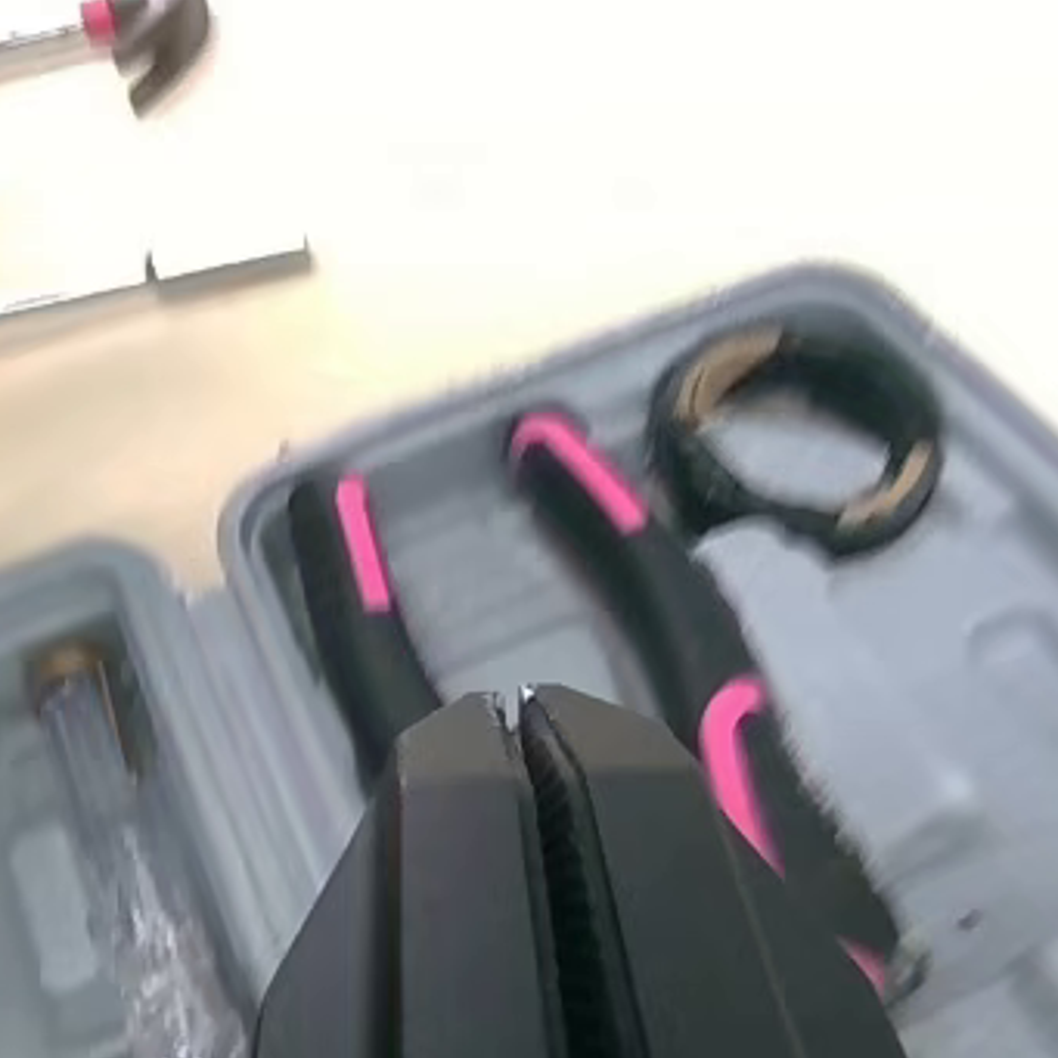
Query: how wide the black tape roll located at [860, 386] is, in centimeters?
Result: 5 centimeters
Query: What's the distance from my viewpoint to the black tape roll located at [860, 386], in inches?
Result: 8 inches
